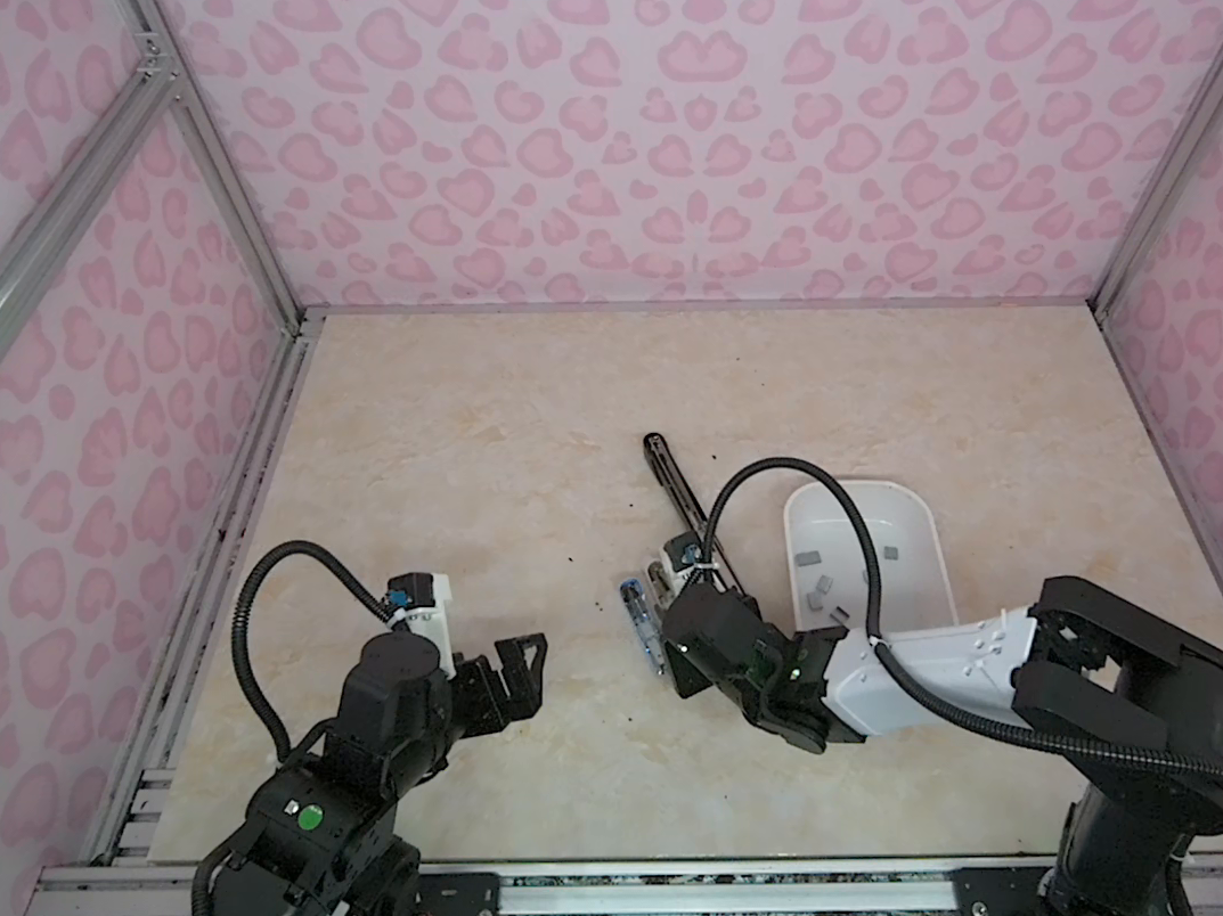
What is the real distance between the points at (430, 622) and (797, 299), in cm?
74.4
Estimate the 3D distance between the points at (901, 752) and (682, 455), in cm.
41.3
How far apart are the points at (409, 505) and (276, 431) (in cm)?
24.2
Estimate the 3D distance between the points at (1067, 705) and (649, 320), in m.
0.84
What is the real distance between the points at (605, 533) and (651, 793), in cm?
28.8
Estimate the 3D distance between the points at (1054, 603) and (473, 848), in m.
0.58
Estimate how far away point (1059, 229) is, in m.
1.18
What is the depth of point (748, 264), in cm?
121.7
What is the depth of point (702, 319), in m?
1.22
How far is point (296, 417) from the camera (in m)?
1.13
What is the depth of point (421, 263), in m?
1.21
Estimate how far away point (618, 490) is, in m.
1.04
